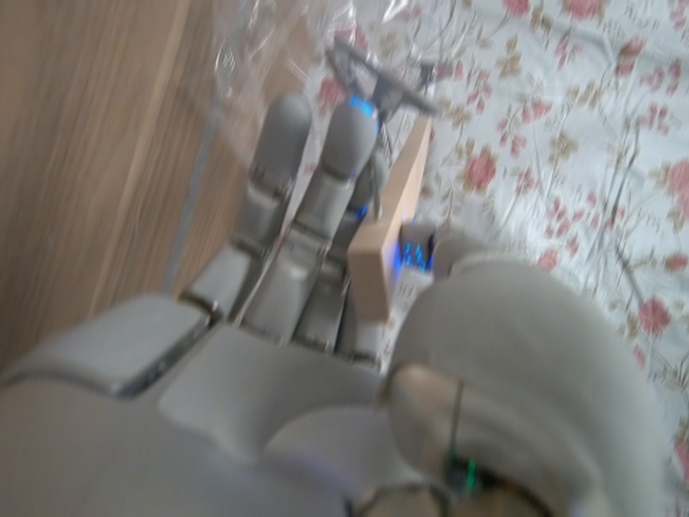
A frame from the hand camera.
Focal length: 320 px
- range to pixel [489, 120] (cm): 62.4
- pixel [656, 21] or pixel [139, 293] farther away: pixel [656, 21]
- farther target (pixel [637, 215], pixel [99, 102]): pixel [637, 215]
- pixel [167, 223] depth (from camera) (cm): 29.7
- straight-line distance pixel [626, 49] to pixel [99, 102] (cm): 82.5
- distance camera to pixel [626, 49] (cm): 60.6
